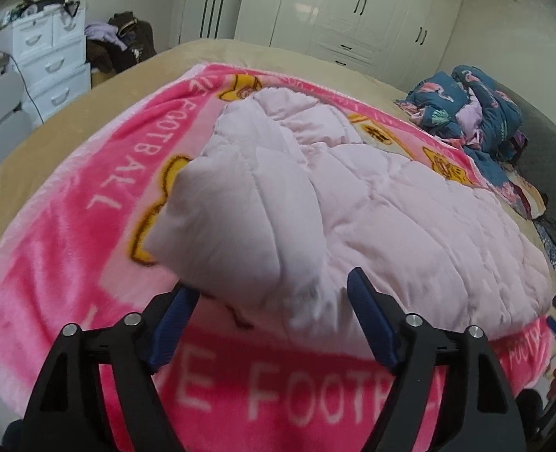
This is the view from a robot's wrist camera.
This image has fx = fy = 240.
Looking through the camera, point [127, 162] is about 0.26 m away.
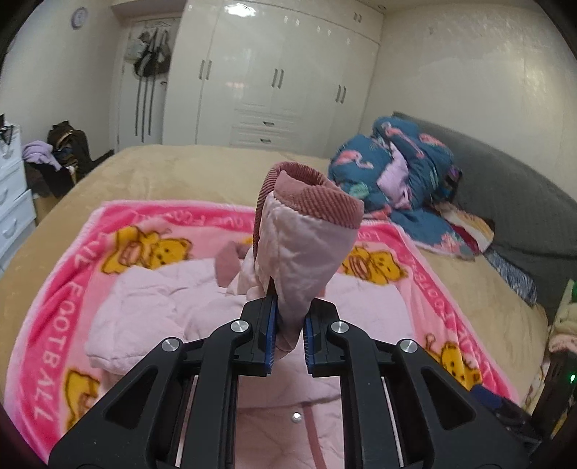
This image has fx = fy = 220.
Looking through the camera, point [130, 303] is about 0.30 m away.
